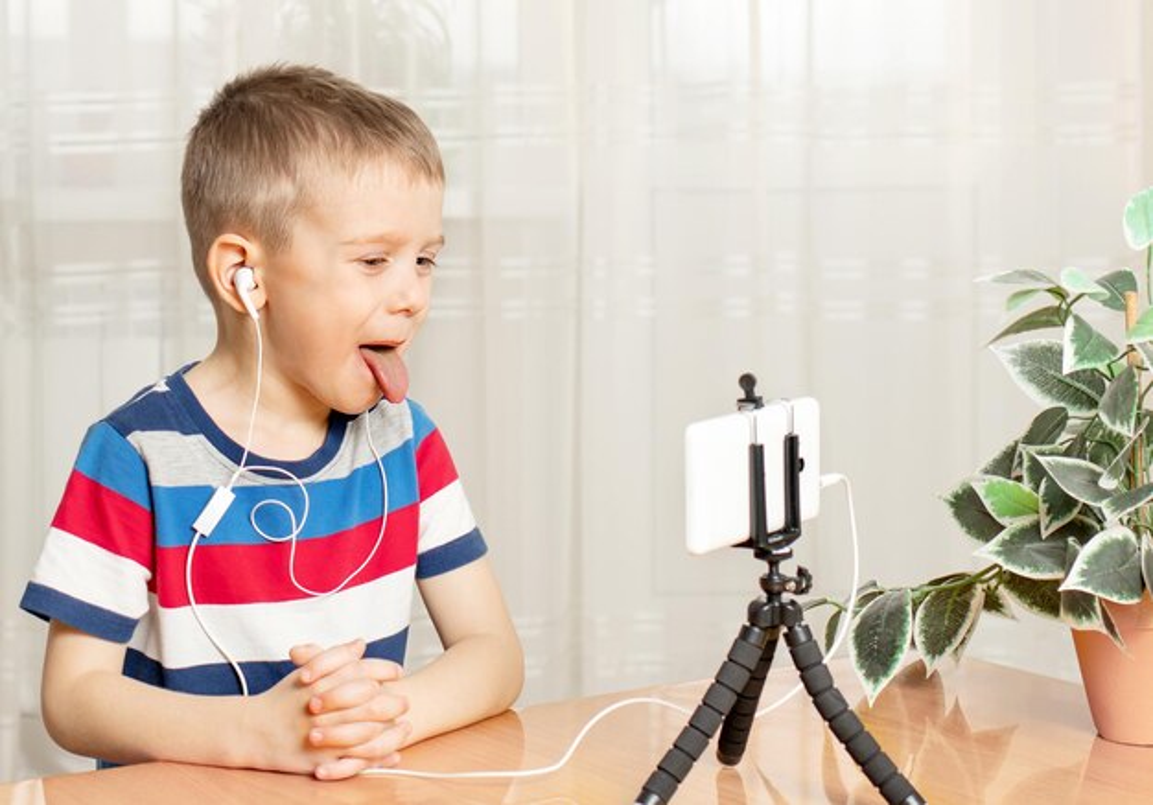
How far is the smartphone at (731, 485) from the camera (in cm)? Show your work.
Edge pixels: (737, 411), (737, 546)
True size across the line of sight ≈ 5.8 cm
Apparent size = 546 - 411 = 135 px
Focal length ≈ 2880 px
Depth = focal length · true size / apparent size = 2880 · 5.8 / 135 = 123.7 cm
